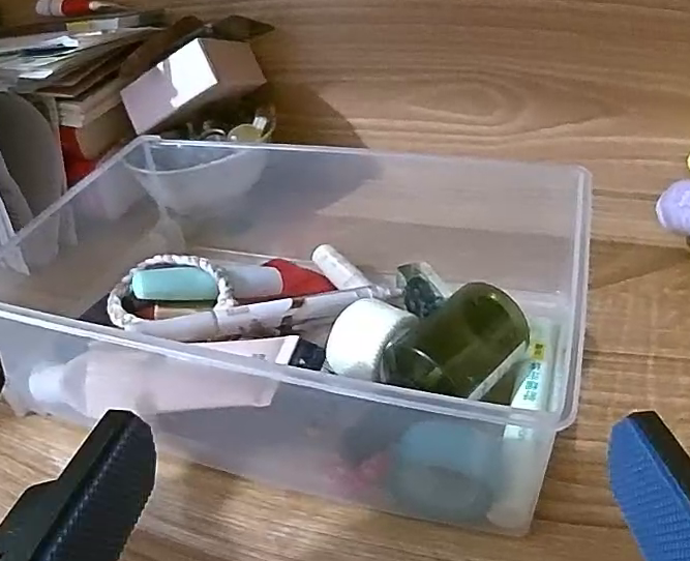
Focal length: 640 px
1. Quick one: depth of pixel (50, 0)?
[a] 66.3 centimeters
[b] 98.0 centimeters
[c] 145.0 centimeters
[d] 44.8 centimeters
d
2. Checking: how far is pixel (539, 444) from my camera right now?
[a] 8.4 centimeters
[b] 38.6 centimeters
[c] 4.0 centimeters
[d] 18.1 centimeters
d
3. camera distance: pixel (582, 507) less than pixel (203, 66)?
[a] No
[b] Yes
b
4. Does the camera see pixel (371, 547) from a shorter distance than pixel (145, 452)?
[a] No
[b] Yes
a
5. Depth reading at pixel (41, 395)?
[a] 28.0 centimeters
[b] 15.0 centimeters
a
